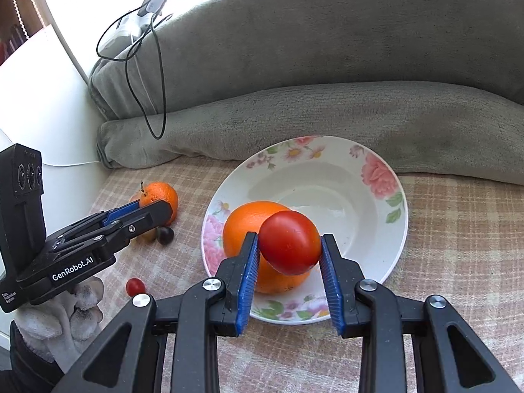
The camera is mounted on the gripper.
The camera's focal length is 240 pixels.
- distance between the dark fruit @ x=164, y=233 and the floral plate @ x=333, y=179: 20.1 cm
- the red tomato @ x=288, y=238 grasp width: 3.3 cm
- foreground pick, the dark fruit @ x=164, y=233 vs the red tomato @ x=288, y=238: the red tomato
